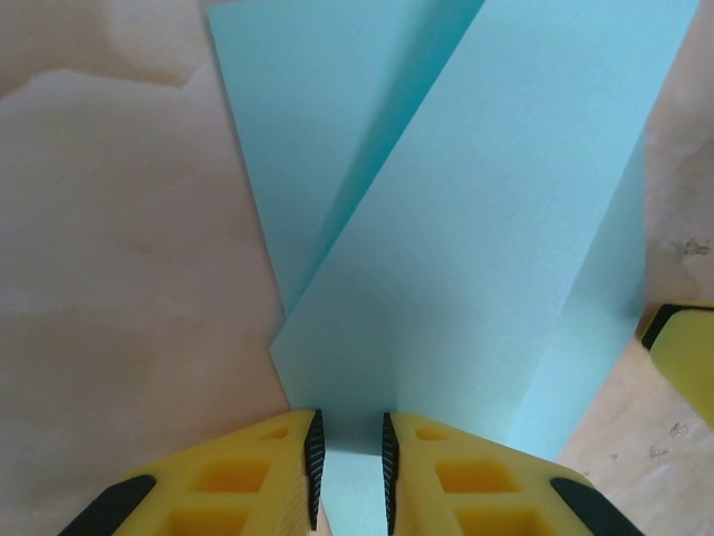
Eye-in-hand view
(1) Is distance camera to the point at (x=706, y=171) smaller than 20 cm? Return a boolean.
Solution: true
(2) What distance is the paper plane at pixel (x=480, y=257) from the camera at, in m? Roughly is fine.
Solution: about 0.09 m
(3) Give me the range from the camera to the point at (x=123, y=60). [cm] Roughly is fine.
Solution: about 6 cm
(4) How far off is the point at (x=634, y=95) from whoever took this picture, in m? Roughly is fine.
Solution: about 0.09 m
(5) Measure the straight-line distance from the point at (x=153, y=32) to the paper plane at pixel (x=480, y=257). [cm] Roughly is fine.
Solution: about 7 cm
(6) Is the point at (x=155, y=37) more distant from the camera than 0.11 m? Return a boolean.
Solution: false
